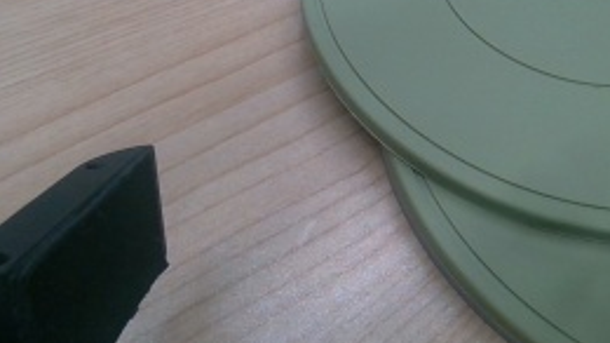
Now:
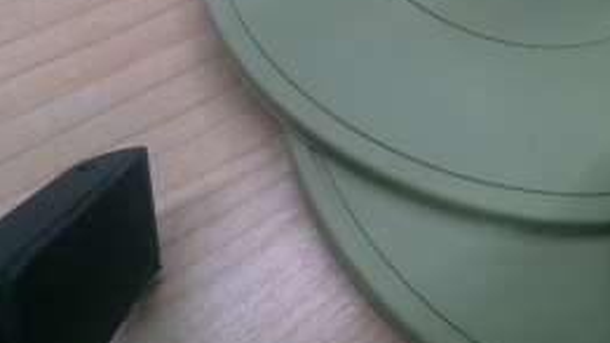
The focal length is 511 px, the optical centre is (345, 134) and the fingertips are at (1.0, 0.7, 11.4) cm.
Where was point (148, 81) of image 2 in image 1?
[263, 112]
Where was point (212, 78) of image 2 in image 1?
[319, 110]
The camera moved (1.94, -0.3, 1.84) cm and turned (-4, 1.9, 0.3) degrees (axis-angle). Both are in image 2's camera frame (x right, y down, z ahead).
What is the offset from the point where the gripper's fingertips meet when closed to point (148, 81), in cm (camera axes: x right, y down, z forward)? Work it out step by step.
Match in image 1: (263, 112)
Lens distortion: small
With the camera's turn undone = (263, 112) rotated by (4, -1.9, -0.3) degrees = (245, 76)
Disparity in x = 245 − 148 = 97 px
Pixels from centre = 245 − 345 = -100 px
Depth = (focal length × move right − pixels from centre × move ahead) ÷ disparity = (511 × 1.94 − (-100) × 1.84) ÷ 97 = (991.34 − (-184)) ÷ 97 = 1175.34 ÷ 97 = 12.1 cm
Right of the camera = (x − centre x) × depth ÷ focal length = (148 − 345) × 12.1 ÷ 511 = -4.7 cm
Down from the camera = (y − centre y) × depth ÷ focal length = (81 − 134) × 12.1 ÷ 511 = -1.3 cm
From the fingertips = (right, down, depth) − fingertips = (-4.7, -1.3, 12.1) − (1.0, 0.7, 11.4) = (-5.7, -2.0, 0.7) cm
Is that point where the fingertips would close? no
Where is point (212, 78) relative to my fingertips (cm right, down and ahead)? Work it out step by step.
Match in image 1: (319, 110)
Lens distortion: small
With the camera's turn undone = (319, 110) rotated by (4, -1.9, -0.3) degrees = (302, 74)
Disparity in x = 302 − 212 = 90 px
Pixels from centre = 302 − 345 = -43 px
Depth = (focal length × move right − pixels from centre × move ahead) ÷ disparity = (511 × 1.94 − (-43) × 1.84) ÷ 90 = (991.34 − (-79.12)) ÷ 90 = 1070.46 ÷ 90 = 11.9 cm
Right of the camera = (x − centre x) × depth ÷ focal length = (212 − 345) × 11.9 ÷ 511 = -3.1 cm
Down from the camera = (y − centre y) × depth ÷ focal length = (78 − 134) × 11.9 ÷ 511 = -1.3 cm
From the fingertips = (right, down, depth) − fingertips = (-3.1, -1.3, 11.9) − (1.0, 0.7, 11.4) = (-4.1, -2.0, 0.5) cm
Is that point where the fingertips would close? maybe
